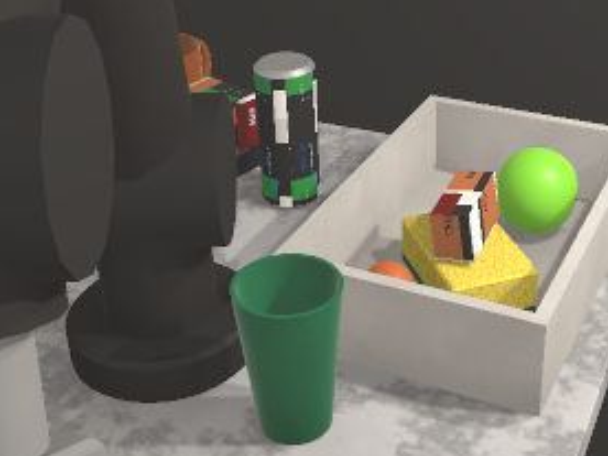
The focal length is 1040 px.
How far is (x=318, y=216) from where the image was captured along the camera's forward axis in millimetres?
780

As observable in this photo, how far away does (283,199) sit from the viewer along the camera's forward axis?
93.1 centimetres

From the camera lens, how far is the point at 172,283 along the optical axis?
708mm

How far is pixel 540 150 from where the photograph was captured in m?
0.853

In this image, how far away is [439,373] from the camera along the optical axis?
714 millimetres

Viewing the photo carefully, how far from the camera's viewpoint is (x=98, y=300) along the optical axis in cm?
77.2

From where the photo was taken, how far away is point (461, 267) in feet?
2.532

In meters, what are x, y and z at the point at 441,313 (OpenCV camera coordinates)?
(0.091, 0.057, 0.688)

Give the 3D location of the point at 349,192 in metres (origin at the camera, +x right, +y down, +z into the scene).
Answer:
(0.035, -0.028, 0.811)

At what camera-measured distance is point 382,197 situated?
0.876 m

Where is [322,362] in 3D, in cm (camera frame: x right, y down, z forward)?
(1.2, 8.3, 64.8)

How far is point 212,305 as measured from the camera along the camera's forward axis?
2.452 ft

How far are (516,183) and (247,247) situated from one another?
0.761 feet
